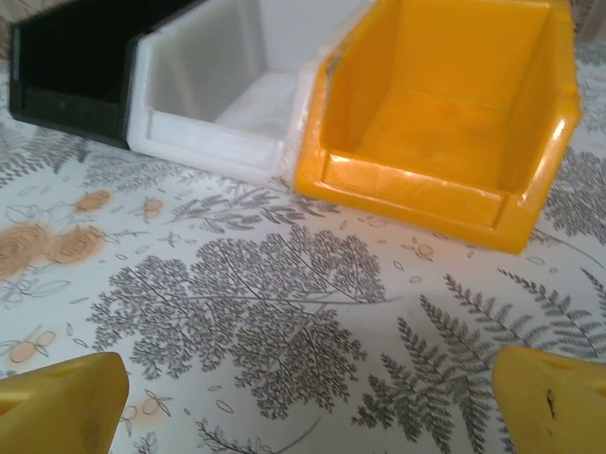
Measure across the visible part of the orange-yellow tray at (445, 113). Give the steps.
Physical size ~ 12.1 cm
Opposite edges: (322, 65), (570, 135)
Apparent size = sqrt((570 - 322)**2 + (135 - 65)**2) = 258 px
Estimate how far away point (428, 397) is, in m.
0.16
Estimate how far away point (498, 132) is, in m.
0.27
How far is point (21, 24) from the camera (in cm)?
26.6
